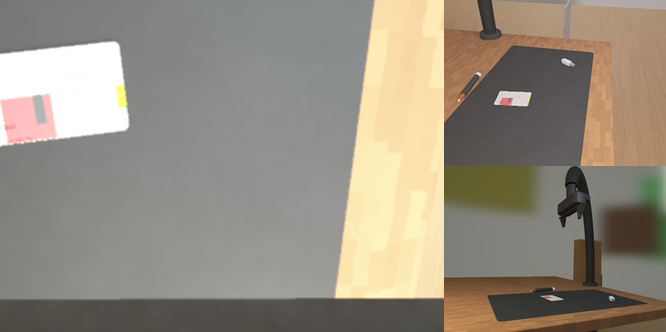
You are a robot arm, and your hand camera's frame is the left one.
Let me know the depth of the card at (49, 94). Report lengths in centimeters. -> That's 38.6 centimeters.
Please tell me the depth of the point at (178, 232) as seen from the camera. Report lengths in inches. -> Approximately 17.2 inches.
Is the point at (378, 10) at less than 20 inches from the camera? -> Yes
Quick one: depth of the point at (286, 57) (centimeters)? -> Maybe 40.4 centimeters.
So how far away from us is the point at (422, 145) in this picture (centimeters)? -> It's roughly 44.3 centimeters from the lens.
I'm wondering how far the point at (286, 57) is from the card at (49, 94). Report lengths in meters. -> Roughly 0.143 meters in a straight line.
